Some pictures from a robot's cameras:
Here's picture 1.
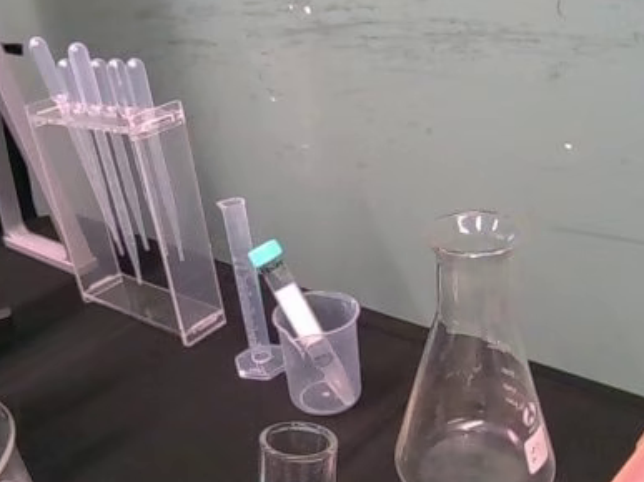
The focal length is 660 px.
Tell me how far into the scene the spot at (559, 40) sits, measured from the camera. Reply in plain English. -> Relative to the camera, the spot at (559, 40) sits at a depth of 63.8cm.
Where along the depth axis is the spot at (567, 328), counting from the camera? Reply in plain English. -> The camera sees the spot at (567, 328) at a depth of 74.5cm.
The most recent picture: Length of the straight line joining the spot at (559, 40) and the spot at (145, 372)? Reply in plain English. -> A string stretched from the spot at (559, 40) to the spot at (145, 372) would measure 47.5cm.
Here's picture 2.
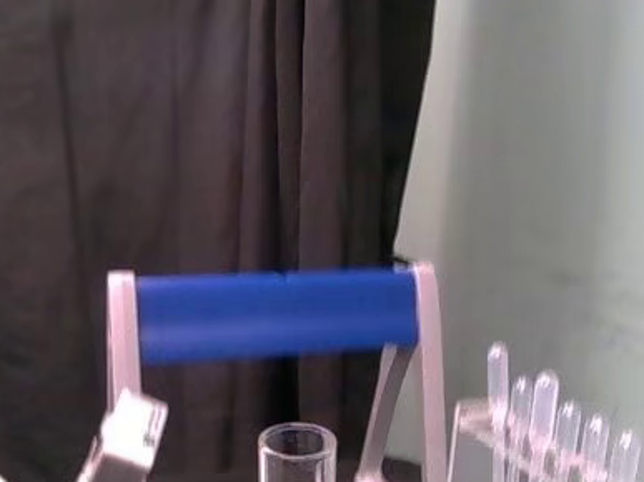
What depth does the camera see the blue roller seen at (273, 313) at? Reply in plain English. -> The photo places the blue roller seen at (273, 313) at a depth of 57.0cm.
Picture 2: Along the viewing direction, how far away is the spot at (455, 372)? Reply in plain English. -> The estimated depth of the spot at (455, 372) from the camera is 126.5cm.
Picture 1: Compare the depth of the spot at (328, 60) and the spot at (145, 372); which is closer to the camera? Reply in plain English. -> Of the spot at (328, 60) and the spot at (145, 372), the shallower in depth is the spot at (145, 372).
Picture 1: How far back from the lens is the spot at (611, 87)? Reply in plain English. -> Measured from the camera, the spot at (611, 87) is 62.4cm away.
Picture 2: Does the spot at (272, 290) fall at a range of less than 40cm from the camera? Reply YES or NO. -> NO
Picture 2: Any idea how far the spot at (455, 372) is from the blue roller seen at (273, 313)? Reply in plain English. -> The segment joining the spot at (455, 372) and the blue roller seen at (273, 313) has a length of 77.8cm.
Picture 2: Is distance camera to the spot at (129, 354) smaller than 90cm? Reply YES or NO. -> YES
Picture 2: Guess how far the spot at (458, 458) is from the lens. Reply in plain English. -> The camera sees the spot at (458, 458) at a depth of 52.1cm.
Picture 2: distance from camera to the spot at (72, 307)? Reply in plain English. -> The z-distance from the camera to the spot at (72, 307) is 122.1cm.
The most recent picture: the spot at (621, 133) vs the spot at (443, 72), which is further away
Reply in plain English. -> As for the spot at (621, 133) and the spot at (443, 72), the farther away is the spot at (443, 72).
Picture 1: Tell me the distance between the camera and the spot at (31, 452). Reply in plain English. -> The spot at (31, 452) is at a depth of 42.3cm.
